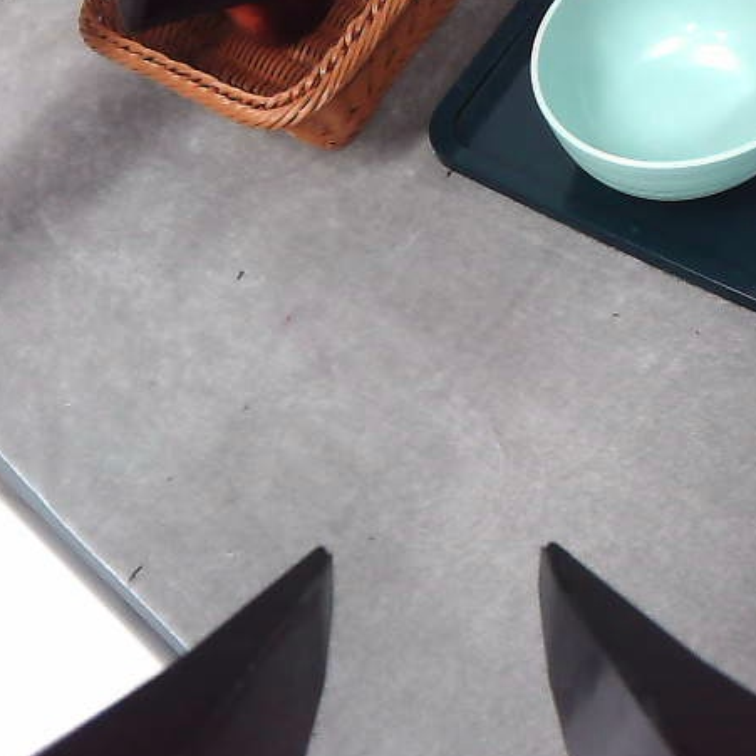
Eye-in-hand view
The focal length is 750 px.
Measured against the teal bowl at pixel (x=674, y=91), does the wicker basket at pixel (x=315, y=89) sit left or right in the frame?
left
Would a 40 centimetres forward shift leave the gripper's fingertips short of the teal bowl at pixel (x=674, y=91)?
No.
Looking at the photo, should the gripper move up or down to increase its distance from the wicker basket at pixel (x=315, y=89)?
down
